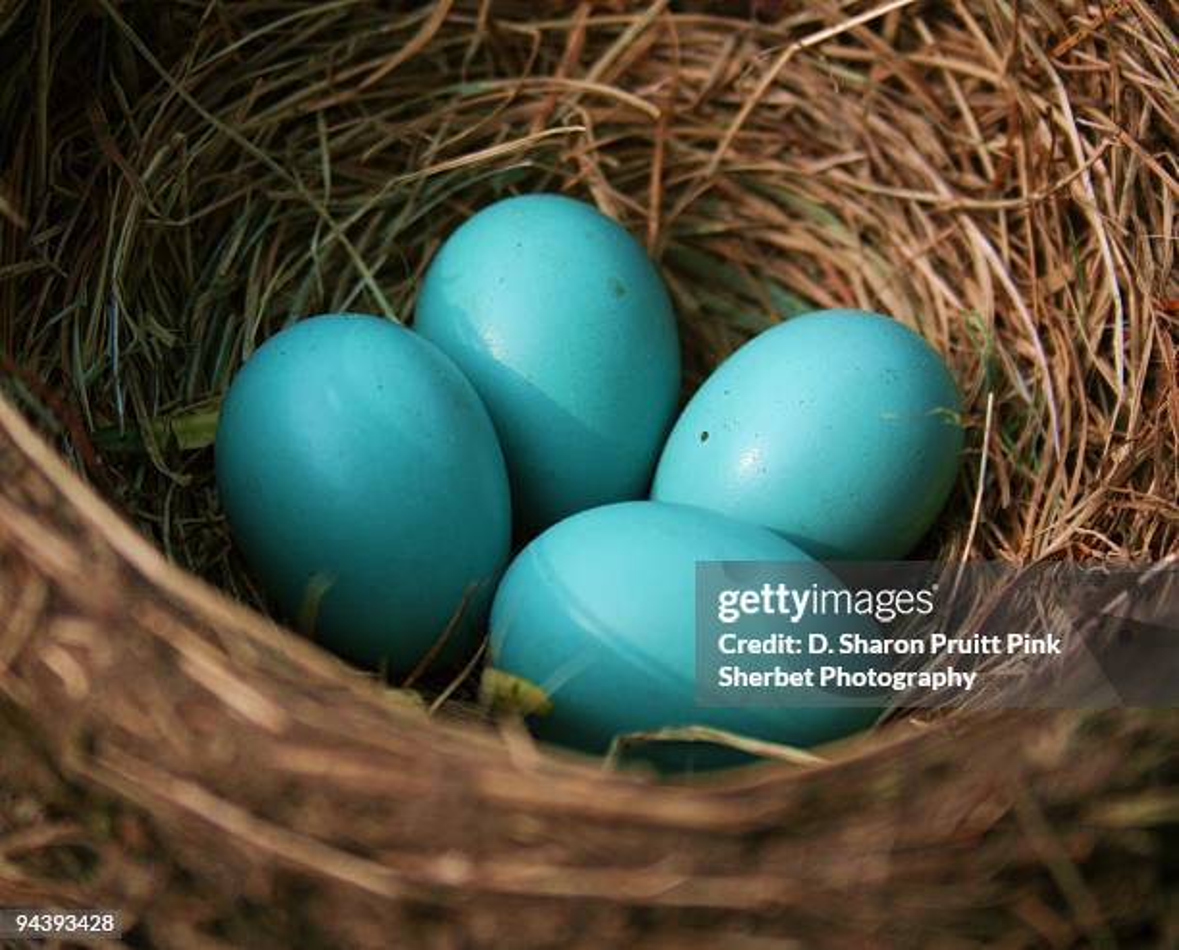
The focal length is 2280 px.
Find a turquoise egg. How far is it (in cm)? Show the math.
Location: (640, 633)
Opposite edges: (505, 575), (871, 721)
Apparent span = √((871 − 505)² + (721 − 575)²) = 394 px
Physical span ≈ 2.7 cm
Distance = focal length × physical span / apparent span = 2280 × 2.7 / 394 = 15.6 cm
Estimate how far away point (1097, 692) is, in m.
0.135
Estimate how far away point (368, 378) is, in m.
0.162
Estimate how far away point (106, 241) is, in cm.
17.7
